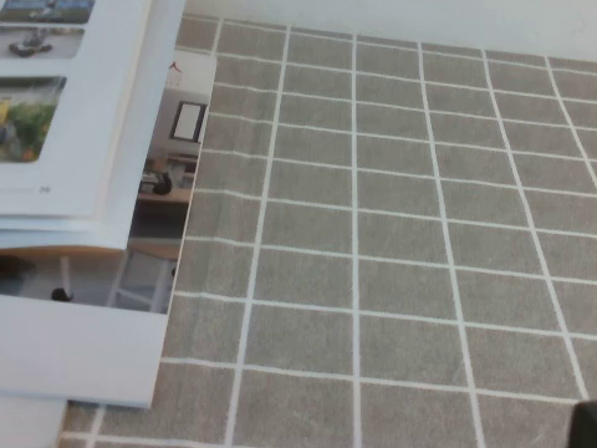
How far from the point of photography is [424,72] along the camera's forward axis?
0.507 metres

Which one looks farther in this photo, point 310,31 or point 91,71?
point 310,31

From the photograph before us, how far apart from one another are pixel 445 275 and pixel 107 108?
0.562ft

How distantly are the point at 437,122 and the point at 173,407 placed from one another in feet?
0.856

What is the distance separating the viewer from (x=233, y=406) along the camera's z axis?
0.280 metres

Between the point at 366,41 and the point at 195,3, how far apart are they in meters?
0.120

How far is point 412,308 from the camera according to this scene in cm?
33.3

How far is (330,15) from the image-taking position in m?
0.526

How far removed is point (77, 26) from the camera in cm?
32.8

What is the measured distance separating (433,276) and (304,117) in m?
0.143

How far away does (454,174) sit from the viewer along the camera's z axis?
0.418 m

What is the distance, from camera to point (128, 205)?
267 mm

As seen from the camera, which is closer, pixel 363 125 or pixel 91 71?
pixel 91 71

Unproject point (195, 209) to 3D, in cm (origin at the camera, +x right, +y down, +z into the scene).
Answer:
(-5.0, -0.7, 36.7)

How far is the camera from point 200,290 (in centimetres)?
32.5

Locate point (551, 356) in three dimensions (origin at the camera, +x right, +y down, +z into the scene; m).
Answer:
(0.110, 0.057, 0.322)

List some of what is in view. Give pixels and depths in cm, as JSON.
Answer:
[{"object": "page", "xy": [41, 88], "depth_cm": 29.2}]
